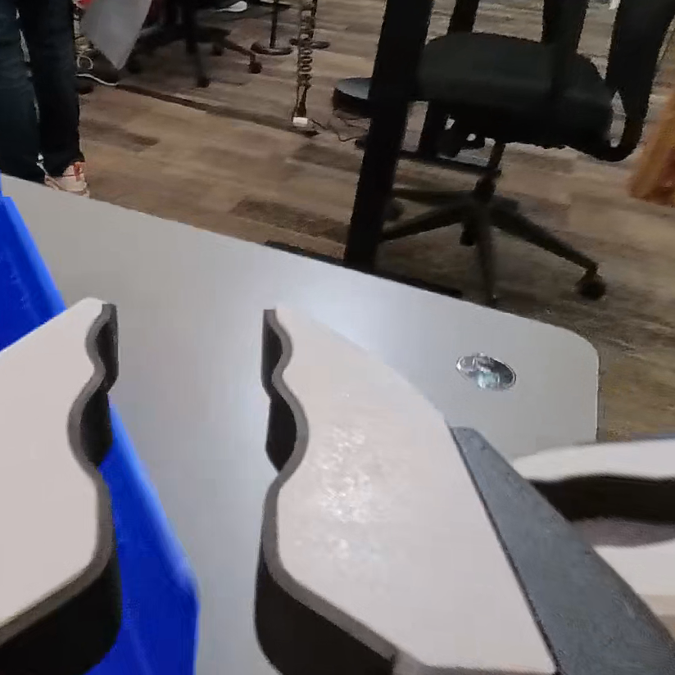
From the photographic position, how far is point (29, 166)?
5.816ft

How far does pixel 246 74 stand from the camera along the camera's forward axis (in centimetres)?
345.2

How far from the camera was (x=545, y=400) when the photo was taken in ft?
1.381

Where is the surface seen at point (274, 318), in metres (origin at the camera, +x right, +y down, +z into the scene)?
(-0.013, -0.004, 0.120)

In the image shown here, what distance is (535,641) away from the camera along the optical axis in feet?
0.231

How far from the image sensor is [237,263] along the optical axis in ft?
1.620

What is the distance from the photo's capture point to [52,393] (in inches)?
3.59

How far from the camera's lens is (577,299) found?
2011 millimetres

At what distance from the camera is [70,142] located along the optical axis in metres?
1.927

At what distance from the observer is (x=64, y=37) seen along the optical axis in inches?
68.90

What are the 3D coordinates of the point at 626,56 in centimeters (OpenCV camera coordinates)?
(58.3, -60.3, 159.5)
